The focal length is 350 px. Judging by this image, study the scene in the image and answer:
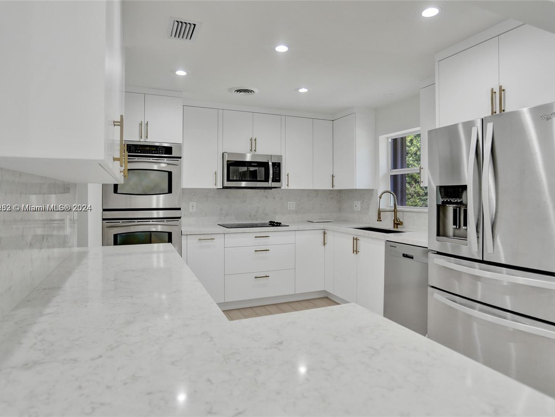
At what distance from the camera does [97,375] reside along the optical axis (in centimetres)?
66

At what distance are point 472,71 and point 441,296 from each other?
4.87 ft

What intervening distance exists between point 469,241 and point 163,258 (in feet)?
5.91

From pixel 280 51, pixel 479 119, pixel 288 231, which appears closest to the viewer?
pixel 479 119

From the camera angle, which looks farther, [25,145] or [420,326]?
[420,326]

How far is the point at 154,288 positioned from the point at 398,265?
2.14m

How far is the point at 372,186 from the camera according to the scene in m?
4.09

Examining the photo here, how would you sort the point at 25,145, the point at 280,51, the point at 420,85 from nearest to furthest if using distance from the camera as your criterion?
the point at 25,145 → the point at 280,51 → the point at 420,85

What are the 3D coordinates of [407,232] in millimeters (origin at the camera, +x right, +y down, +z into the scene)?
(1210, 227, 3210)

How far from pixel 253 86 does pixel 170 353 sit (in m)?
2.90

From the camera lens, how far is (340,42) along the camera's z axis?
2.35 m

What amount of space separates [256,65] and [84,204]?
166 centimetres

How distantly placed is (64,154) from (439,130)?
87.4 inches

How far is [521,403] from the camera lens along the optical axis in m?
0.55

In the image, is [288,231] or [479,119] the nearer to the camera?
[479,119]

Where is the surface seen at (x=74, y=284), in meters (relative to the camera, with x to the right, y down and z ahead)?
(-0.81, 0.30, 1.39)

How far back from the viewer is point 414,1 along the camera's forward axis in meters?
1.86

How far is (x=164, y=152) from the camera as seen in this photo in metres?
3.43

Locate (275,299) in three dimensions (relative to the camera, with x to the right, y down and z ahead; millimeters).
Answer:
(-22, 1022, 3875)

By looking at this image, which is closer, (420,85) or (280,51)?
(280,51)

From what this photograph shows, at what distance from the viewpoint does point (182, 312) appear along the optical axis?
1.04 m

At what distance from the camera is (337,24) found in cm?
210

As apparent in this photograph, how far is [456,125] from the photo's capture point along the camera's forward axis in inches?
85.3
